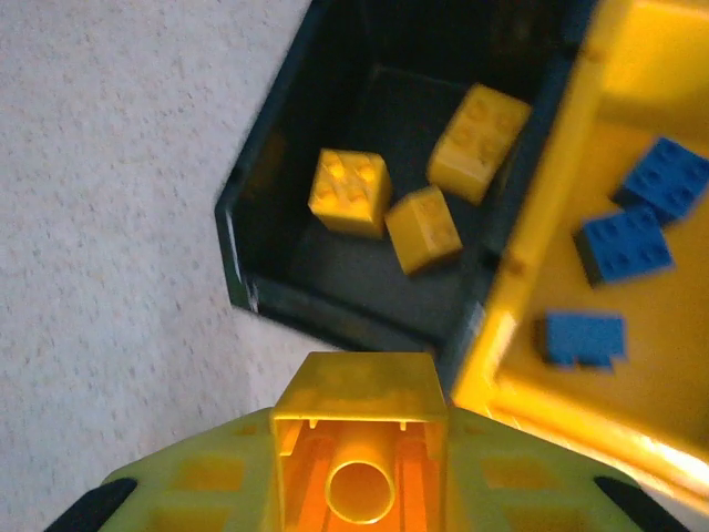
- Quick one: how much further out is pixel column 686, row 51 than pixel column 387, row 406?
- 9.6 cm
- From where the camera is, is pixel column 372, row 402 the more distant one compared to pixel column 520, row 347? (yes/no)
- no
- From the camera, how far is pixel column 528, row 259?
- 15.3 cm
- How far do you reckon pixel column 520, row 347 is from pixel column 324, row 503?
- 15.8 cm
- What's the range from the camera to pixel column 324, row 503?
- 8.6 cm
